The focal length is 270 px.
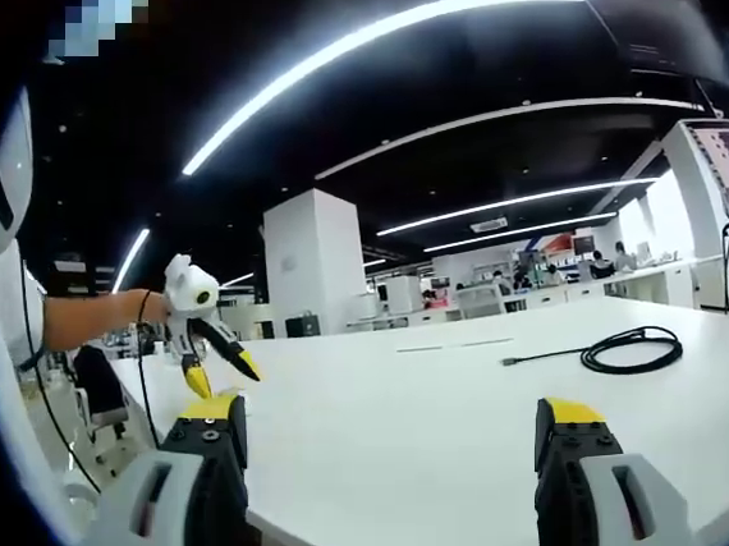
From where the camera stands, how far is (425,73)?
6.399ft

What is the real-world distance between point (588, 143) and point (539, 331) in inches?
161.50

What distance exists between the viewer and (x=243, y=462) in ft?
0.244

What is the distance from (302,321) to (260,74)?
106.00 inches

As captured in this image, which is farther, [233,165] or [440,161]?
[440,161]

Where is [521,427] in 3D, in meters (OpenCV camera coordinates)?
(0.132, 0.134, 0.175)

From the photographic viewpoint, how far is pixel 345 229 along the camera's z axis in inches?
157.56

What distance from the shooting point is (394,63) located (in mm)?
1830

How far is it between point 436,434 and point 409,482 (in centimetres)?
7.6

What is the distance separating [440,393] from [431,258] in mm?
5583

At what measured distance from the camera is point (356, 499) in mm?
132

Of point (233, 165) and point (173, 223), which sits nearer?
point (233, 165)

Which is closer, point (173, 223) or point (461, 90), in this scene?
point (461, 90)

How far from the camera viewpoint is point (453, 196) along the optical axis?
14.836ft

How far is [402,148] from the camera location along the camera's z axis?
3190 millimetres

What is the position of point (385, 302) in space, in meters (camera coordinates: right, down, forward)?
(0.257, 0.359, 3.280)

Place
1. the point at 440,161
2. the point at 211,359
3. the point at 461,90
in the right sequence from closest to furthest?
the point at 211,359
the point at 461,90
the point at 440,161

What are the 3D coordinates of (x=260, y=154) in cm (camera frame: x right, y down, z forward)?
(-125.6, -140.8, 281.4)

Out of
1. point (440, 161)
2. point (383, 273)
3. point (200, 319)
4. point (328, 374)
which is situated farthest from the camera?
point (383, 273)

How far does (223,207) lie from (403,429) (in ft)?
14.093

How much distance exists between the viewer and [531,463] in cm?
12.3

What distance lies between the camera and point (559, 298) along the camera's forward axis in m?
1.977

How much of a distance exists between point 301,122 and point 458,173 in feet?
8.171
